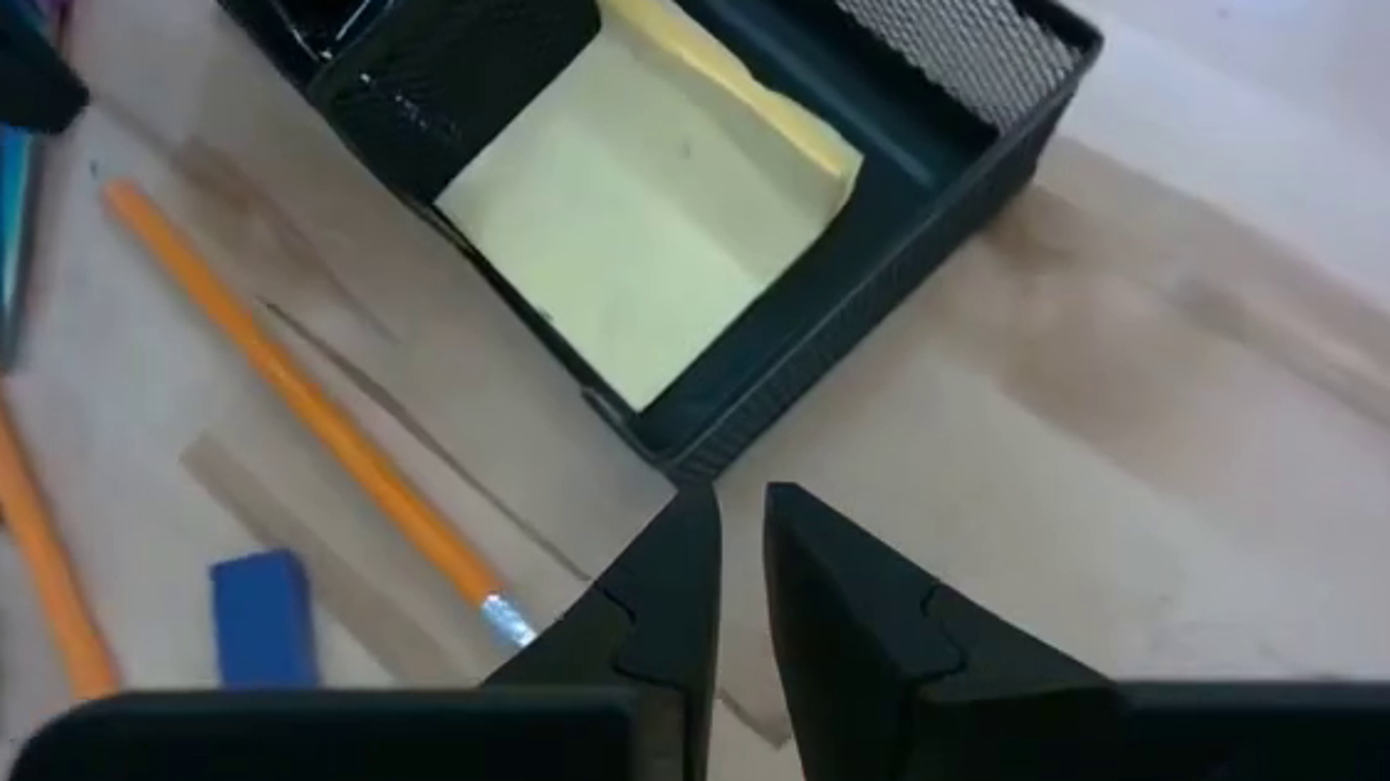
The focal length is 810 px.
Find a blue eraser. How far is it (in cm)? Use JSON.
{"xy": [263, 611], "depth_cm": 18.0}
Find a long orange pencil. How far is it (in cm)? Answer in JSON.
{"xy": [25, 515], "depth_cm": 20.1}
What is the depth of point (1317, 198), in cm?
16.7
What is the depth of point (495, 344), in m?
0.192
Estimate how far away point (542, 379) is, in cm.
18.8
